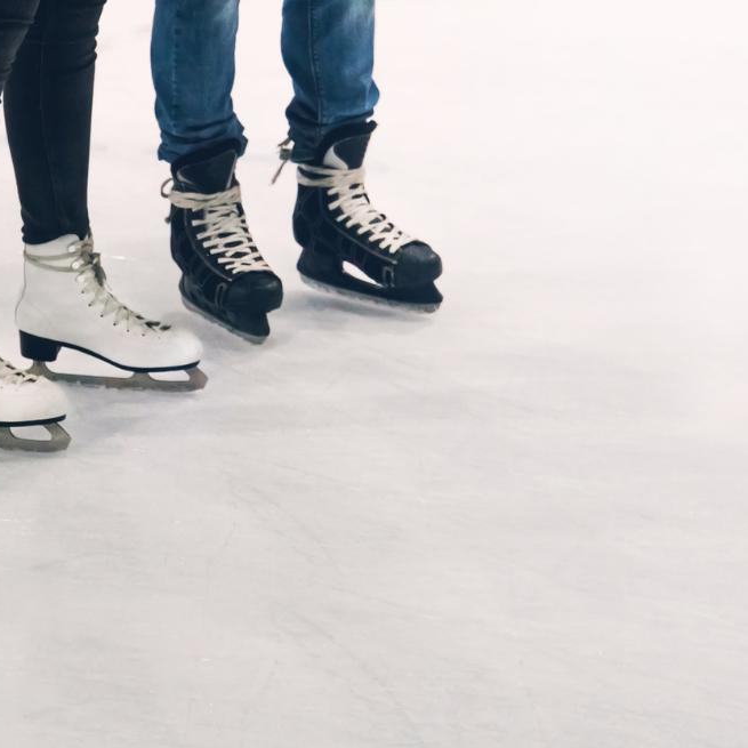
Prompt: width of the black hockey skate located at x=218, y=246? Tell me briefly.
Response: Somewhere near 12 cm.

